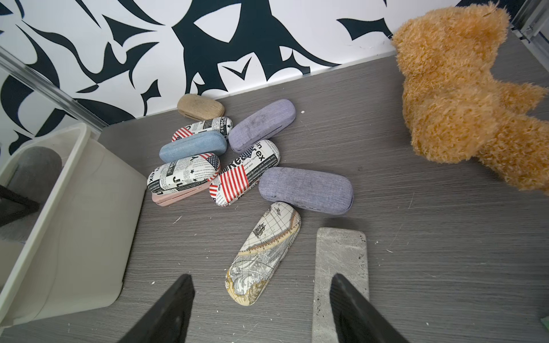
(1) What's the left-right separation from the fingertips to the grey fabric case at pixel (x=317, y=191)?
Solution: right 8.2 cm
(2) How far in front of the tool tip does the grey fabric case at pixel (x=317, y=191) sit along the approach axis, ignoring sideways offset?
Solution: 19.9 cm
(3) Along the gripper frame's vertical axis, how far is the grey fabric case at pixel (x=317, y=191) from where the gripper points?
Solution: down 7.2 cm
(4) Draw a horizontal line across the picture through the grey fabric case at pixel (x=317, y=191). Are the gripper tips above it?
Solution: no
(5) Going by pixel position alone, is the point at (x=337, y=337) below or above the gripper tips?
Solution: below
